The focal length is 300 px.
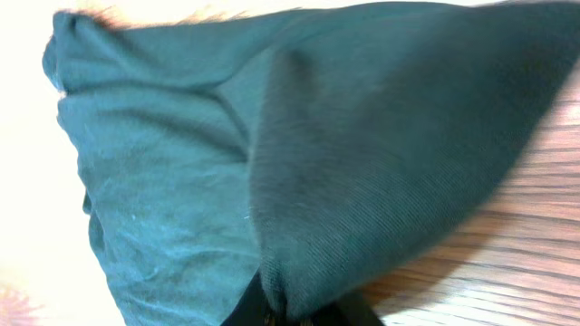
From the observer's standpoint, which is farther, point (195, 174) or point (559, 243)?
point (195, 174)

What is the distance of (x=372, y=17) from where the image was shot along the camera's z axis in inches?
5.23

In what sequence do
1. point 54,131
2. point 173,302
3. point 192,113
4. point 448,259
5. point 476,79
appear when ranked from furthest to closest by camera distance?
point 54,131, point 173,302, point 192,113, point 448,259, point 476,79

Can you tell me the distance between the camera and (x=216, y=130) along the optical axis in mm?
178

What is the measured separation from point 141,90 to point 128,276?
0.459ft

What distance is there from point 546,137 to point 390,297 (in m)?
0.109

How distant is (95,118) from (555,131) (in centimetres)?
26.8

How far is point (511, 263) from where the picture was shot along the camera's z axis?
13.4cm

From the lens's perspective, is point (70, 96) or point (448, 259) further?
point (70, 96)

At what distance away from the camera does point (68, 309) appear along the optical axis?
1.186 ft

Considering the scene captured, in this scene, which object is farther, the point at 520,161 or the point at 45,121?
the point at 45,121

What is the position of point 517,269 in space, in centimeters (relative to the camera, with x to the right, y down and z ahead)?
(10.5, 4.9, 13.3)

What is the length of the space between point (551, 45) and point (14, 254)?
1.898 feet

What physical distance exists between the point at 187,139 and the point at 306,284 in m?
0.141

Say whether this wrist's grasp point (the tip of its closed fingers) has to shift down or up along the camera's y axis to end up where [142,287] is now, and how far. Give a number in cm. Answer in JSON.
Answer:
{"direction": "down", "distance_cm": 5.9}

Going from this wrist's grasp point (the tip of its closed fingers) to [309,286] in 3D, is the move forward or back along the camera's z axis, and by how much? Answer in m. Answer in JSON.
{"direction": "back", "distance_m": 0.025}

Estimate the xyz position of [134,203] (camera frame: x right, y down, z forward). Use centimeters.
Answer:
(-10.8, 3.0, 20.7)

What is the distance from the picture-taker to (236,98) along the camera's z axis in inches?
6.65

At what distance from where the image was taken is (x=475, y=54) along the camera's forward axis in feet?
0.380

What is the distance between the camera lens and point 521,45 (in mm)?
113

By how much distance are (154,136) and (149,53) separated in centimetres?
5.5

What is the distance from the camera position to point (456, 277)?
0.147 m

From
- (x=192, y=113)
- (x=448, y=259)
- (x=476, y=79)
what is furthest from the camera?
(x=192, y=113)

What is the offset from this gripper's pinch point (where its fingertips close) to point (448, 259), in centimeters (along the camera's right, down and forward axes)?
(8.1, 1.4, 5.1)

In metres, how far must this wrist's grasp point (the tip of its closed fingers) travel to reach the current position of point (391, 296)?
0.100

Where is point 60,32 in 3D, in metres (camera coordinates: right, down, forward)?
(-0.171, -0.098, 0.220)

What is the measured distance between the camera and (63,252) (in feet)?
1.083
